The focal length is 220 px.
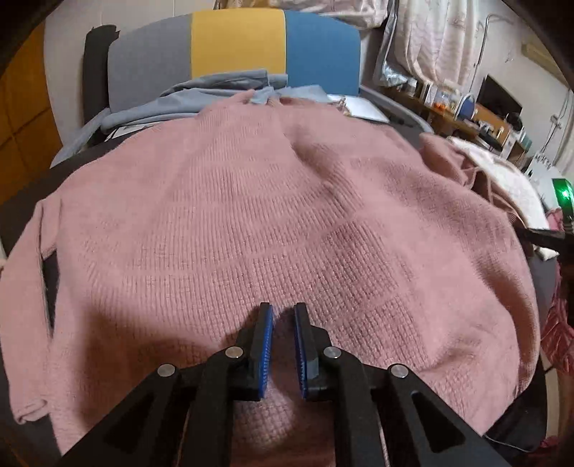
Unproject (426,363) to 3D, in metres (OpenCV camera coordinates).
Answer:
(0.083, 0.065, 0.096)

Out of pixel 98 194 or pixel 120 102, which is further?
pixel 120 102

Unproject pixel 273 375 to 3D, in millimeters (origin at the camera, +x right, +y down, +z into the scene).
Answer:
(-4, 61, 96)

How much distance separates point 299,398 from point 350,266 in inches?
3.08

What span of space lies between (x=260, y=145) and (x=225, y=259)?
6.28 inches

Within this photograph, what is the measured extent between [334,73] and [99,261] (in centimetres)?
106.5

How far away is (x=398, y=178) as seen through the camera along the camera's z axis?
199mm

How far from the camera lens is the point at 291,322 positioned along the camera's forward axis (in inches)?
4.45

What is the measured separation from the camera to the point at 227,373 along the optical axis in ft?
0.219

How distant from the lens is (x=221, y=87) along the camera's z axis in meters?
0.602

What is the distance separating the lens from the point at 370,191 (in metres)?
0.178

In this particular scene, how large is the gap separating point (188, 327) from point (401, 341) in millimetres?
116

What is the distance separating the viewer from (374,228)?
14.0cm

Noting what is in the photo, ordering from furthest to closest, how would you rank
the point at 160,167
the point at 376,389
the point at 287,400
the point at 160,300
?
the point at 160,167 > the point at 160,300 > the point at 287,400 > the point at 376,389

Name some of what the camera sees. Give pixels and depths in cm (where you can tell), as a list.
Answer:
- pink sweater (287, 223): 15.6 cm
- dark table (21, 200)

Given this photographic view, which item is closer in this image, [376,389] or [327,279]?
[376,389]

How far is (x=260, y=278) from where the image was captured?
0.128 meters

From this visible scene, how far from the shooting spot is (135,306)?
10.6 cm
